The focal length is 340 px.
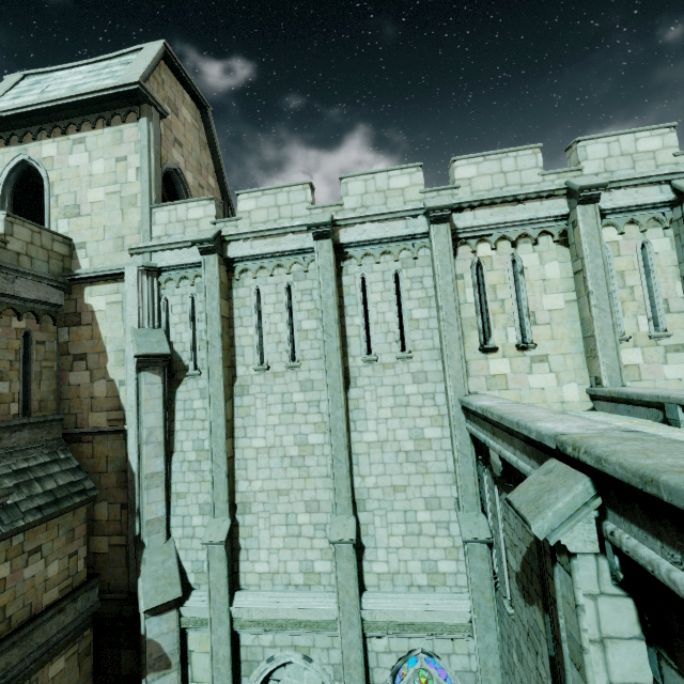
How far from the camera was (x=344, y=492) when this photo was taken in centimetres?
895

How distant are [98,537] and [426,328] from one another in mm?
11469

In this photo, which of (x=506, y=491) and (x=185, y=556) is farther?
(x=185, y=556)

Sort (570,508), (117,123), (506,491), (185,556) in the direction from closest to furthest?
1. (570,508)
2. (506,491)
3. (185,556)
4. (117,123)

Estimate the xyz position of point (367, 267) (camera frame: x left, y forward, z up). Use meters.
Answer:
(-0.73, 9.93, 2.16)

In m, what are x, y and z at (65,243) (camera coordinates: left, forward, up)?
(8.89, 11.00, 3.18)

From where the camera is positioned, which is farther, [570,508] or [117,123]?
[117,123]

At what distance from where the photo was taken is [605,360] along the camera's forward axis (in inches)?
328

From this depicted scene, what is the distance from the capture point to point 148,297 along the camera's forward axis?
10.6 metres

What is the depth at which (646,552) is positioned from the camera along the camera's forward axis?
2527 millimetres

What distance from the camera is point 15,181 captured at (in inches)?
474

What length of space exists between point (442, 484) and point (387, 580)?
2813 millimetres

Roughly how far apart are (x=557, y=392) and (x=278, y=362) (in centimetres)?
759

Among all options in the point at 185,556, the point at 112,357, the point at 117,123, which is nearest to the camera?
the point at 185,556

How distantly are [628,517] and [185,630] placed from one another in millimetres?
11150

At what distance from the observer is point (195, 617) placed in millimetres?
9070

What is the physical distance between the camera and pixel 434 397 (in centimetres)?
929

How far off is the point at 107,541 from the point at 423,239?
1281cm

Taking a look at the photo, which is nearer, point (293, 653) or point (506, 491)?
point (506, 491)

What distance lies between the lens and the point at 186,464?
10.0 meters

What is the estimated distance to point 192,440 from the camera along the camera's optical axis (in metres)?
10.1

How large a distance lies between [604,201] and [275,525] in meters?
12.3

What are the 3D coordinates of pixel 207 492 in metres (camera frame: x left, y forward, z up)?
(3.85, 9.82, -4.31)
